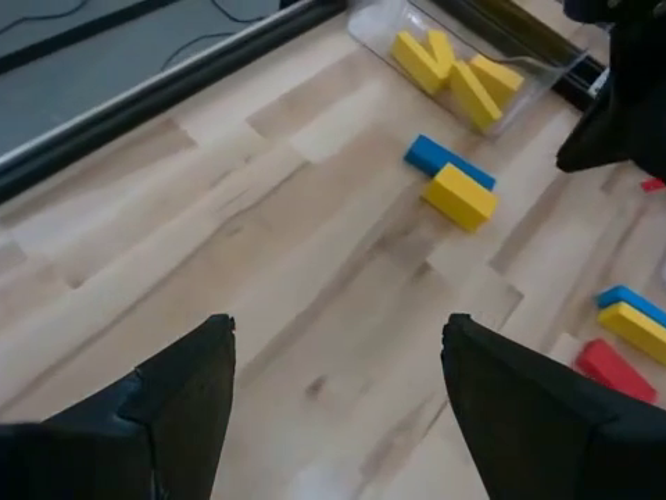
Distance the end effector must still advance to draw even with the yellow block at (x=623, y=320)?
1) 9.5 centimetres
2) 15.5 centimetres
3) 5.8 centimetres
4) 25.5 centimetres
4

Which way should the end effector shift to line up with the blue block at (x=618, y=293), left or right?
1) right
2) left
1

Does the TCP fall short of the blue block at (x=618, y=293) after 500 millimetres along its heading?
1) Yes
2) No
2

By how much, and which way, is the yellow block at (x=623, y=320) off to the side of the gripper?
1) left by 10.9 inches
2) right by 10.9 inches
2

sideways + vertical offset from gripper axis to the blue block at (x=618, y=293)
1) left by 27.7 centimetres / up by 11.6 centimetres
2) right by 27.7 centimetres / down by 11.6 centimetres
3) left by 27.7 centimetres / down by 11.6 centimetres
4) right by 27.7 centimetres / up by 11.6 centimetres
2

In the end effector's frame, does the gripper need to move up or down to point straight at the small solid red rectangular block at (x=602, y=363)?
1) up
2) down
2

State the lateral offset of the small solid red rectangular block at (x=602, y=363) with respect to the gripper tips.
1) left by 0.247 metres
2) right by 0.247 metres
2

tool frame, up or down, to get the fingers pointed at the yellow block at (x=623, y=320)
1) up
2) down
2

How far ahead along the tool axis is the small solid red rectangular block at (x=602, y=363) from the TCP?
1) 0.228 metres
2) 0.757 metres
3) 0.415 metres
1

